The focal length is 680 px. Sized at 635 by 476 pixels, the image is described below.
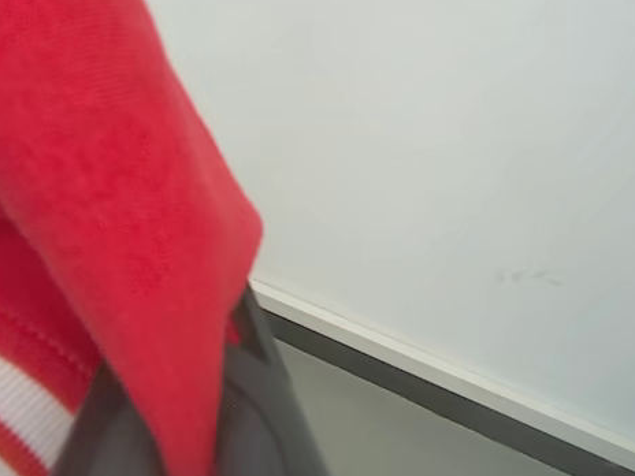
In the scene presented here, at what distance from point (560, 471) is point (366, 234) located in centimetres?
31.2

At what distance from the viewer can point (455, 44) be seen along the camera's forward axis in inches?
21.77

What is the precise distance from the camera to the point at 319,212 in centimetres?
68.6

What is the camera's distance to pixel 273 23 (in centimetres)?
60.9

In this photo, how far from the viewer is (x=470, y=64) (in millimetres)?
555

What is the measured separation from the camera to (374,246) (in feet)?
2.23

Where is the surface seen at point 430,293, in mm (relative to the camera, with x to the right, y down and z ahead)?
(110, 55, 677)

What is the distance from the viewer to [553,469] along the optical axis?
708 mm

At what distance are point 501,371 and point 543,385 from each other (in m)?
0.04

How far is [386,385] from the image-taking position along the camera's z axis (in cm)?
75.5

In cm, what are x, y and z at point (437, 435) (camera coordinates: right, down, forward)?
(12.5, 21.0, 72.3)

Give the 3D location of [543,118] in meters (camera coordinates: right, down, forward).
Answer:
(0.177, -0.094, 0.552)

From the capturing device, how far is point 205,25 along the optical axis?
63.6 centimetres

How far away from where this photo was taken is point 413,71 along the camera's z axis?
576 millimetres
